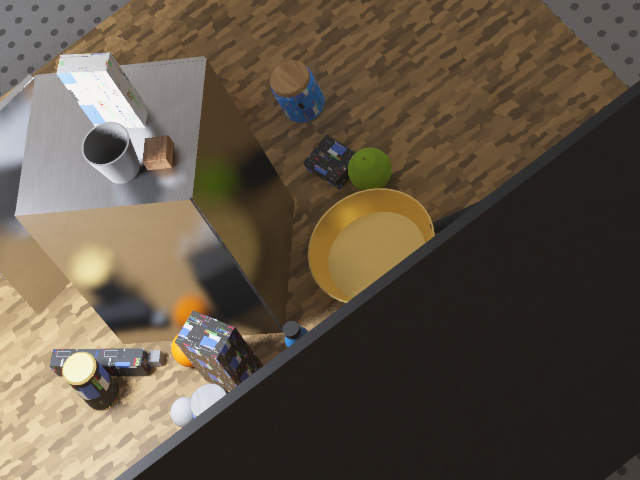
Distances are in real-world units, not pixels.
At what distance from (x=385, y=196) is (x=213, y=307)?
0.388m

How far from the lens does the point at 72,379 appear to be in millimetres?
3962

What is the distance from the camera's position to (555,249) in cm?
370.7

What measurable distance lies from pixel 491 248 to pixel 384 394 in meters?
0.327

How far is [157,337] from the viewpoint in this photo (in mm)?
4076

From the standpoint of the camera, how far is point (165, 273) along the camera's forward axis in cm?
384.1

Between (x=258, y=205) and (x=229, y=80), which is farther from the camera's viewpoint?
(x=229, y=80)

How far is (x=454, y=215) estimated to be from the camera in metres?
3.974

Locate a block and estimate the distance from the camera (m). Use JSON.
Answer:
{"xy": [158, 152], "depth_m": 3.626}

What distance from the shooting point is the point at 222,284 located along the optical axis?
3.865 metres

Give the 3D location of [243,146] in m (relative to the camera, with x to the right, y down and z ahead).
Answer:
(-0.135, -0.165, 3.881)

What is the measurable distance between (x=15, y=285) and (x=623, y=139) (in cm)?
120.8

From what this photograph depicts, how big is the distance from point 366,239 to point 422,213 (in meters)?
0.121

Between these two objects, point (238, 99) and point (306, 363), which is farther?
point (238, 99)

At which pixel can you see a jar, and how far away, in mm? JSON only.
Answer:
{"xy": [297, 91], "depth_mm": 4141}

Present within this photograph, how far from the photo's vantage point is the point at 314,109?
4203mm

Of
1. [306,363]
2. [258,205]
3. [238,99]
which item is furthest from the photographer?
[238,99]

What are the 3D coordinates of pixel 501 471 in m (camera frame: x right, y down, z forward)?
(0.344, 0.438, 4.161)

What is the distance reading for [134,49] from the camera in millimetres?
4435
